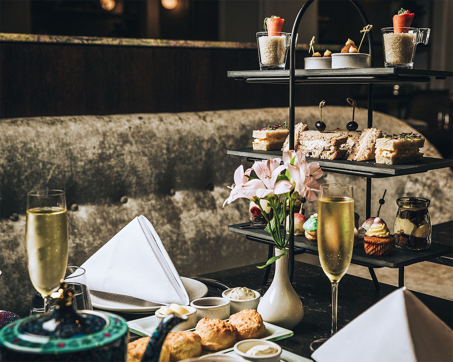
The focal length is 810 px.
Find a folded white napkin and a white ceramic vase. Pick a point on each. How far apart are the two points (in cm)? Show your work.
Folded white napkin: at (136, 266), depth ≈ 124.5 cm
White ceramic vase: at (281, 298), depth ≈ 117.8 cm
Difference across the image ≈ 22.2 cm
Depth difference = 124.5 - 117.8 = 6.7 cm
Straight-line distance = sqrt(difference across the image^2 + depth difference^2) = sqrt(22.2^2 + 6.7^2) = 23.2 cm
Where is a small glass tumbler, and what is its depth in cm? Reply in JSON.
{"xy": [73, 287], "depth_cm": 103.8}
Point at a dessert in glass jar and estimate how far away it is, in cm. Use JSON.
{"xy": [412, 224], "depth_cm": 130.9}
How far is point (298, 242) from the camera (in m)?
1.336
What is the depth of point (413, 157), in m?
1.325
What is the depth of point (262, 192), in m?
1.149
